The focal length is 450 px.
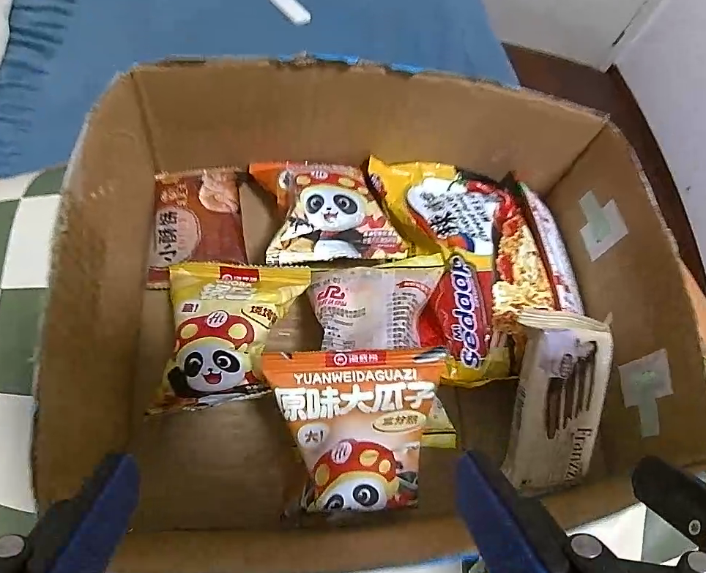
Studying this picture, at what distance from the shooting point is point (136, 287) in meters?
0.248

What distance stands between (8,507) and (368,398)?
0.237 meters

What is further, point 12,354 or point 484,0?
point 484,0

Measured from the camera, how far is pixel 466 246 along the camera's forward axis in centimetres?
27.3

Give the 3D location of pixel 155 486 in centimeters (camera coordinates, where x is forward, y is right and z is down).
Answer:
(21.5, -10.8, 11.1)

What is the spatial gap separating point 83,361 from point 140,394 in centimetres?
6.8

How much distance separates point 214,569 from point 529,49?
215.6 centimetres

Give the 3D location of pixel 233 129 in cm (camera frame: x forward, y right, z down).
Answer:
(26.8, -7.3, -10.1)

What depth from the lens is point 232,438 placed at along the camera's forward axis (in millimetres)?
236

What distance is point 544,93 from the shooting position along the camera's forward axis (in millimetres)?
1615

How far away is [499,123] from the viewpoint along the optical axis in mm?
287

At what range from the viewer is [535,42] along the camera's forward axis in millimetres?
1687

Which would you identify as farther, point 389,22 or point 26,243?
point 389,22

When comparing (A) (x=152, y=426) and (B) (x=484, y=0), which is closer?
(A) (x=152, y=426)

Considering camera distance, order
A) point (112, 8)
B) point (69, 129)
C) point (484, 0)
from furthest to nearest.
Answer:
point (484, 0) > point (112, 8) > point (69, 129)

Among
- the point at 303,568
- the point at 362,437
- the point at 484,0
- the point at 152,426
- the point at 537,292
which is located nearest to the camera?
the point at 303,568

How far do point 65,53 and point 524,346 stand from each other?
1.008m

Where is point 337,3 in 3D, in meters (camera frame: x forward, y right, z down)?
(0.901, -0.013, -0.662)

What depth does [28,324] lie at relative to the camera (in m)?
0.236

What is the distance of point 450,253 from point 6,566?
0.261 m

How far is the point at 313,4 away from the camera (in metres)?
0.889

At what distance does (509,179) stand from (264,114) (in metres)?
0.193

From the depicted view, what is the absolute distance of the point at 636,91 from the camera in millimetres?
1682
